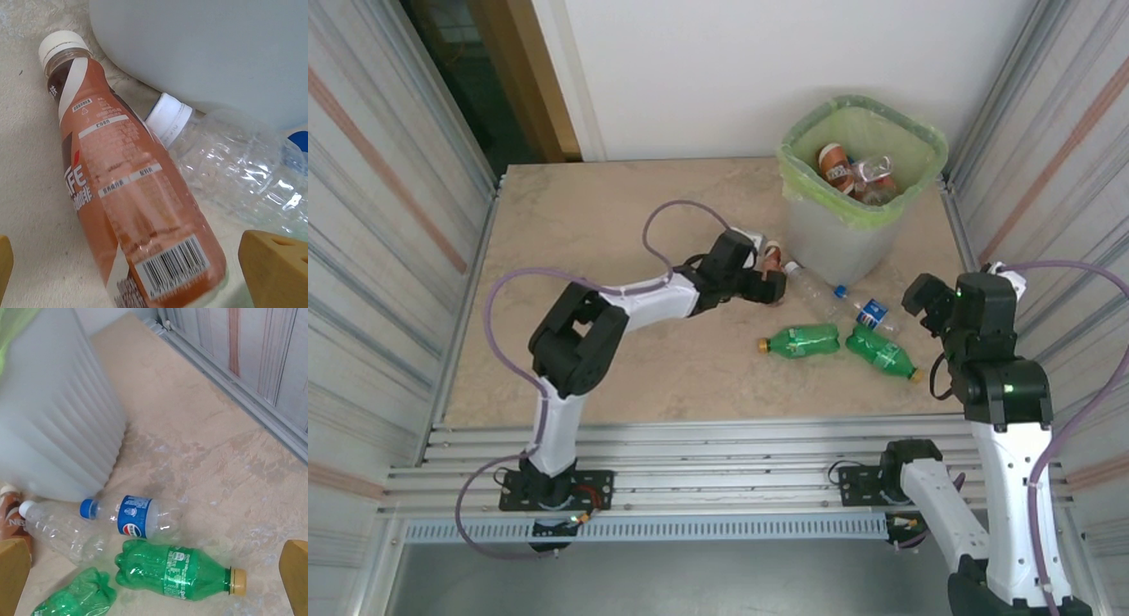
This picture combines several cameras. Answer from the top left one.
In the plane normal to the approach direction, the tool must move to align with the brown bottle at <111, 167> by 0.6 centimetres left and 1.6 centimetres up.
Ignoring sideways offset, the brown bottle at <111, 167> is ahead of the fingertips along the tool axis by 3.0 centimetres.
